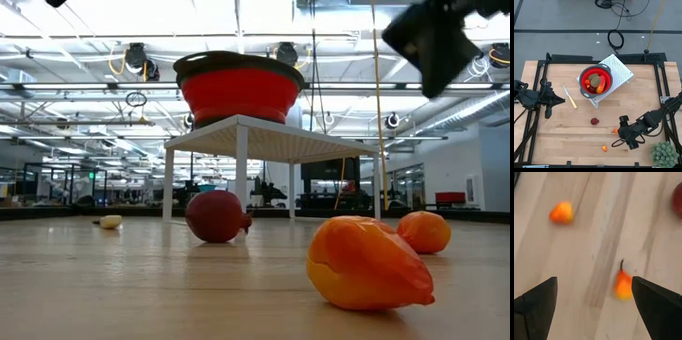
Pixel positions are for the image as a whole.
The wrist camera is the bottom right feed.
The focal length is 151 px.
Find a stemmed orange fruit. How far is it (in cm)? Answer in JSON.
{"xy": [622, 286], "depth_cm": 18.7}
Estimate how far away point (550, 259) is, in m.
0.220
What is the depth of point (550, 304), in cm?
8.7
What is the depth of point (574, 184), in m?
0.242
